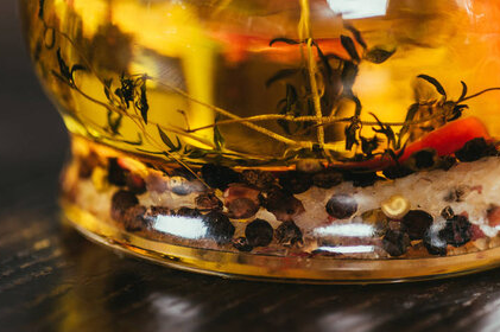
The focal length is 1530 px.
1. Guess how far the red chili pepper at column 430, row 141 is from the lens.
22.0 centimeters
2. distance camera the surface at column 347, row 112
21.4 centimeters
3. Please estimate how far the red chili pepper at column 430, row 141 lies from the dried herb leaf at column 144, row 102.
4.2 centimeters
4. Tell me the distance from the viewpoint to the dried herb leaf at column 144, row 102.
22.1 centimeters
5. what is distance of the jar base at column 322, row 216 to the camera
22.4 centimeters
